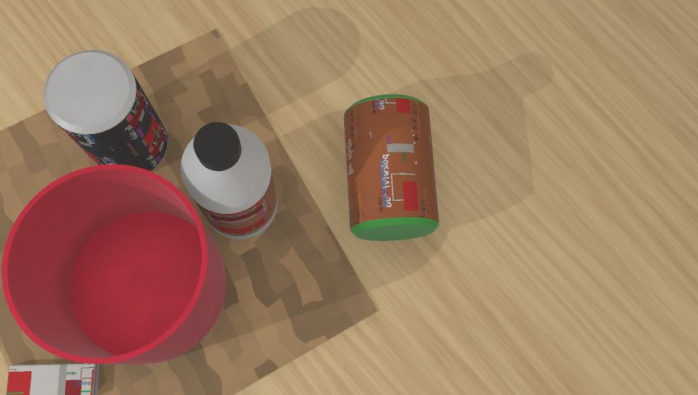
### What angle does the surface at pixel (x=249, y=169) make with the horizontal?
59°.

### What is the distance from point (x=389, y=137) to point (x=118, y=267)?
25 centimetres.

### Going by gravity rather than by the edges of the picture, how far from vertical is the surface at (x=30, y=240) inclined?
1°.

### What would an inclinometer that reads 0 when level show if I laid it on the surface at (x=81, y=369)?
0°.

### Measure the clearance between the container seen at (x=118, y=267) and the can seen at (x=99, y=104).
3 centimetres.

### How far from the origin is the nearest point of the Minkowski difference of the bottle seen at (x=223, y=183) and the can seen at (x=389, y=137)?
6 centimetres.

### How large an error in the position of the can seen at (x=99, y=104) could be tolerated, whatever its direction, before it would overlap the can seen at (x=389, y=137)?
16 centimetres.

